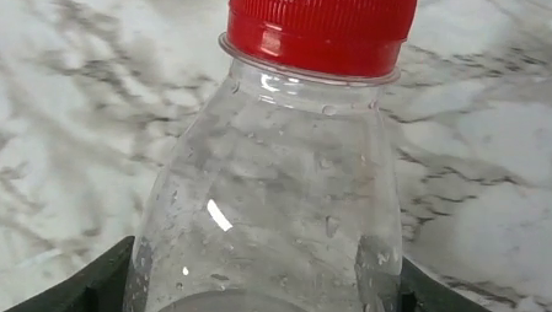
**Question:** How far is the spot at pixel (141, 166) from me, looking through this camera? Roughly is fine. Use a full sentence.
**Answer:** In camera coordinates, the spot at pixel (141, 166) has a depth of 31 cm.

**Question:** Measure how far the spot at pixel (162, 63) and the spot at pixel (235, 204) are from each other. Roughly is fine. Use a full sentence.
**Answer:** Going straight from the spot at pixel (162, 63) to the spot at pixel (235, 204) covers 21 cm.

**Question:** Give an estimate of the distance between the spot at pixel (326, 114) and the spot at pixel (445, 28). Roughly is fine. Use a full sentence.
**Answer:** The 3D distance between the spot at pixel (326, 114) and the spot at pixel (445, 28) comes to 13 cm.

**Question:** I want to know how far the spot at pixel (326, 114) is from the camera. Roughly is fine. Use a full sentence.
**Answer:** The scene depth at the spot at pixel (326, 114) is 10 cm.

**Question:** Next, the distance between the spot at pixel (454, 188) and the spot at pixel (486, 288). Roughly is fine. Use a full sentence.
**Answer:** The actual distance between the spot at pixel (454, 188) and the spot at pixel (486, 288) is close to 4 cm.

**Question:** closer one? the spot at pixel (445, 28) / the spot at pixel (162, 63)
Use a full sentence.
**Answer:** In the depth comparison of the spot at pixel (445, 28) and the spot at pixel (162, 63), the closer one is the spot at pixel (445, 28).

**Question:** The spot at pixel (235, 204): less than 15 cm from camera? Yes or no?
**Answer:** Yes

